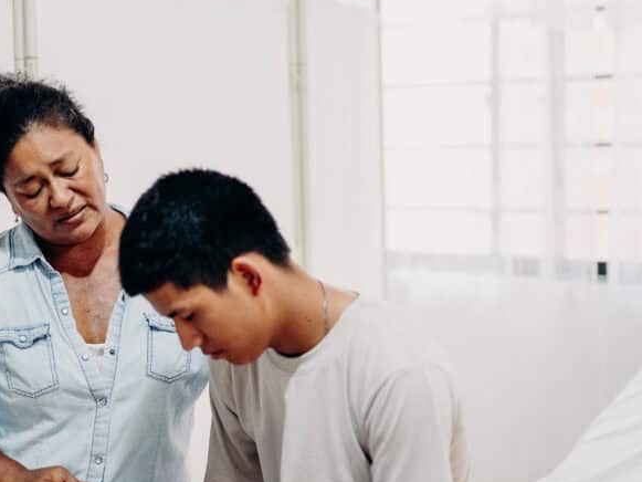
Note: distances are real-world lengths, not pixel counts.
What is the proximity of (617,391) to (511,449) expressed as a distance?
0.46m

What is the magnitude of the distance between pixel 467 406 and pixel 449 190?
73cm

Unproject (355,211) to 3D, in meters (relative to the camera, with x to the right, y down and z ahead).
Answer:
(0.09, -0.07, 3.10)

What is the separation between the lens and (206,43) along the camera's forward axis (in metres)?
2.67

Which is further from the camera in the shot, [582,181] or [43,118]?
[582,181]

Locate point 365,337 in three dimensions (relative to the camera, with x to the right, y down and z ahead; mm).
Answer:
(55, 121, 1527)

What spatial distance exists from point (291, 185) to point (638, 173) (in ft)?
4.09

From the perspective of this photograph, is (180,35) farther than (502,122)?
No

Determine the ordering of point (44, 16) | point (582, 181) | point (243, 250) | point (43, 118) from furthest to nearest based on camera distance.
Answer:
point (582, 181) → point (44, 16) → point (43, 118) → point (243, 250)

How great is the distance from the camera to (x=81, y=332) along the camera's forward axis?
6.18 feet

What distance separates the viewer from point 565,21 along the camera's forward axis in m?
3.72

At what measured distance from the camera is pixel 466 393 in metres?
4.10

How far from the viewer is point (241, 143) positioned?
274 centimetres

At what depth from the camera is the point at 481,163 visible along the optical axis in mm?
4008

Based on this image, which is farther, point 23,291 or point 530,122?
point 530,122

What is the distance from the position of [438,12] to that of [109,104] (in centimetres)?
180

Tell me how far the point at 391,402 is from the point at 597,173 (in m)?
2.37

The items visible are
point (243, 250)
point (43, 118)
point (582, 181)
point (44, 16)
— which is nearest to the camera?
point (243, 250)

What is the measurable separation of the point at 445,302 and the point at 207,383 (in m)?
2.21

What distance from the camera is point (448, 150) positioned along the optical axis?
409cm

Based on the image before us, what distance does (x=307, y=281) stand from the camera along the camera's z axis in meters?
1.56

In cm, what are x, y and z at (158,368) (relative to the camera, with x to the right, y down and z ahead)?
(-25, 20, 188)

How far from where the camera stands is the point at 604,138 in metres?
3.67
